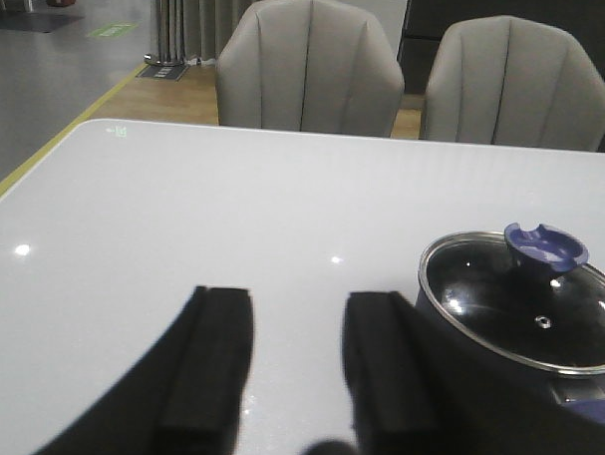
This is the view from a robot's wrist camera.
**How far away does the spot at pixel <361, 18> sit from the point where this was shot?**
127.9 cm

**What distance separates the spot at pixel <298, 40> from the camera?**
129.4 cm

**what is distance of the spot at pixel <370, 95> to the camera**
126.8 cm

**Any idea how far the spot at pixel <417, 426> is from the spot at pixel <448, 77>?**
126.9 cm

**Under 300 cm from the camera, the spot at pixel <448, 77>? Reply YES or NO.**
YES

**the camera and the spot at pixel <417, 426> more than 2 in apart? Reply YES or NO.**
YES

